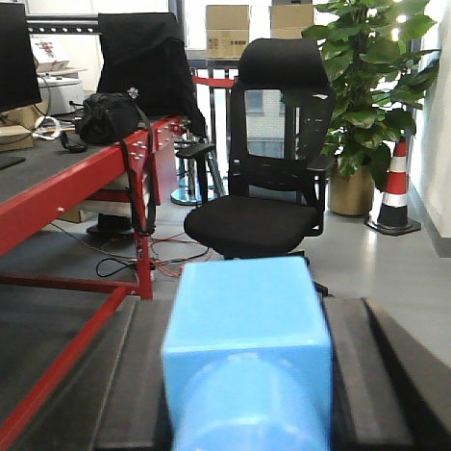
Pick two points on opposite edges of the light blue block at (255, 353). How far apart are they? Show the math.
Physical size ≈ 2.9 cm
Endpoints: (162, 353), (332, 353)
Apparent size = 332 - 162 = 170 px
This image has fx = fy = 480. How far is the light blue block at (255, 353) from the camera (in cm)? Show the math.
Distance from the camera = focal length * physical size / apparent size = 480 * 2.9 / 170 = 8.2 cm
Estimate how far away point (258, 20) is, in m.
2.769
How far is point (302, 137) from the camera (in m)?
2.028
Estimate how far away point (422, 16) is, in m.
2.470
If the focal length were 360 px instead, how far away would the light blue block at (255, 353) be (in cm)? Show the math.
Distance from the camera = focal length * physical size / apparent size = 360 * 2.9 / 170 = 6.1 cm
